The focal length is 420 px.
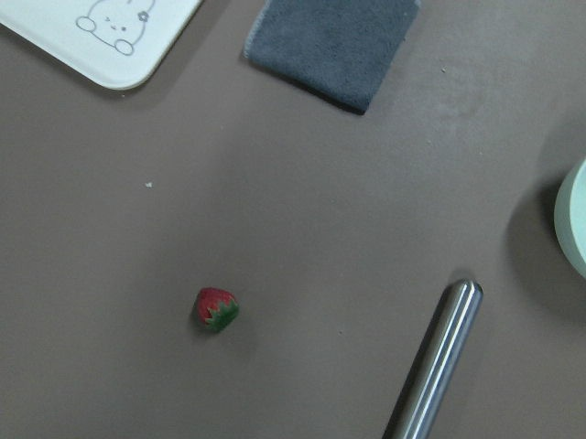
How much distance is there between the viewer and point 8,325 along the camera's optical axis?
0.348 meters

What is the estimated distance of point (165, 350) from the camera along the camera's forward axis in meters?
0.348

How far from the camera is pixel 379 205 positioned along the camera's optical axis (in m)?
0.364

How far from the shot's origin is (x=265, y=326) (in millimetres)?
351

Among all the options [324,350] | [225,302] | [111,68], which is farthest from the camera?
[111,68]

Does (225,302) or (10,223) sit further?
(10,223)

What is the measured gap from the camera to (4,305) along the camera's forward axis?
13.79 inches

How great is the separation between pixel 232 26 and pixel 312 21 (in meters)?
0.073

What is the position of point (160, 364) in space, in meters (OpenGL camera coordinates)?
(-0.109, -0.120, -0.346)

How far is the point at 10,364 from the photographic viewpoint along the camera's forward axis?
0.345m

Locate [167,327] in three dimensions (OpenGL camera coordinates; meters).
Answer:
(-0.105, -0.091, -0.350)

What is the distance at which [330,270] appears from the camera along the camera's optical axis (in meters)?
0.357

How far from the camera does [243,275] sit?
35.6 centimetres

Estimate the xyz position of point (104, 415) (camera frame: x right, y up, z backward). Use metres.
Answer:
(-0.153, -0.160, -0.341)

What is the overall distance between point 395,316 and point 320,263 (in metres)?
0.076

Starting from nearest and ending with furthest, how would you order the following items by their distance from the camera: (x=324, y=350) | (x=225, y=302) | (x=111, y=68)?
(x=225, y=302) → (x=324, y=350) → (x=111, y=68)

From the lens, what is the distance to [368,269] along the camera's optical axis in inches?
14.09

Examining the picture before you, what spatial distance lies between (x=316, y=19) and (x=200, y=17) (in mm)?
105

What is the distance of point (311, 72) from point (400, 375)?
0.870 ft

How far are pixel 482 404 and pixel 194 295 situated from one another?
253 millimetres

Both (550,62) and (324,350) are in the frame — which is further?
(550,62)

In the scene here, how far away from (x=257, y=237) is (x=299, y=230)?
0.119ft
